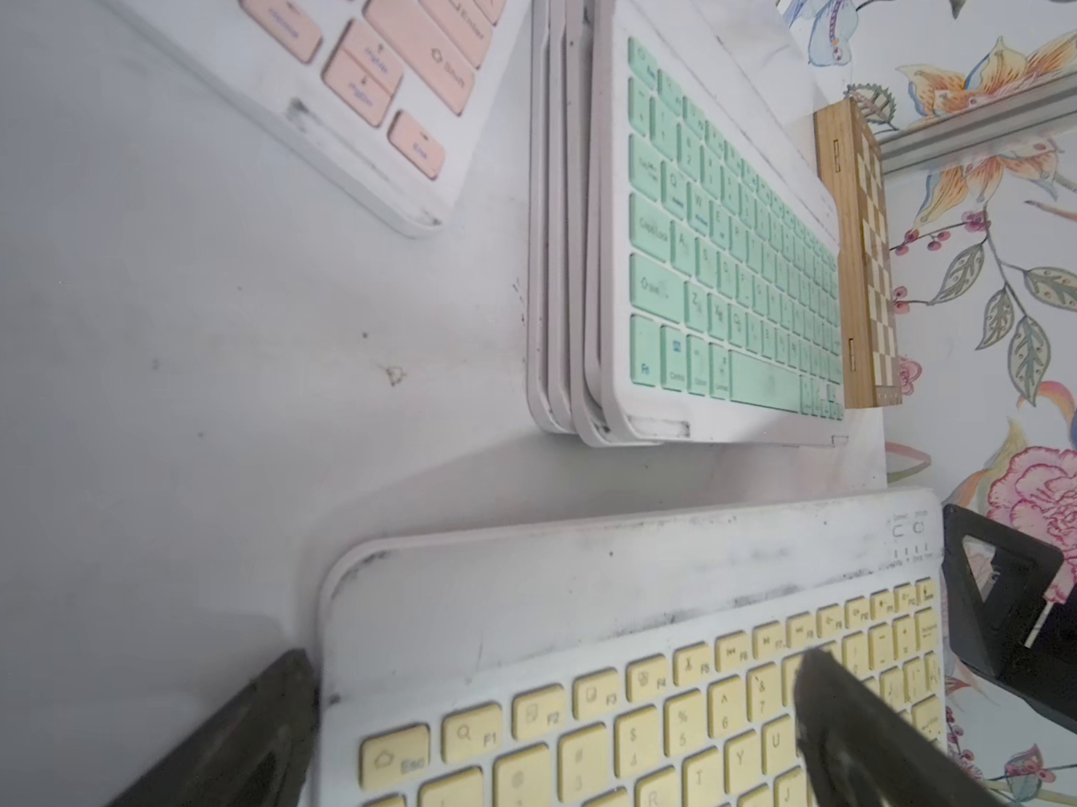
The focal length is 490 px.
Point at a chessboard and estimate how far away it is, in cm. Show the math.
Position in the image: (848, 149)
Opposite edges: (842, 101), (878, 405)
Apparent size = √((878 - 842)² + (405 - 101)²) = 306 px
True size ≈ 24.0 cm
Depth = focal length × true size / apparent size = 490 × 24.0 / 306 = 38.4 cm
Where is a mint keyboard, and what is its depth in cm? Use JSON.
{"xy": [732, 273], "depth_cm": 18.9}
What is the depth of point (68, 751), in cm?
7.2
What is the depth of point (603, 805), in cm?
12.2
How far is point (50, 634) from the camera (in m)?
0.07
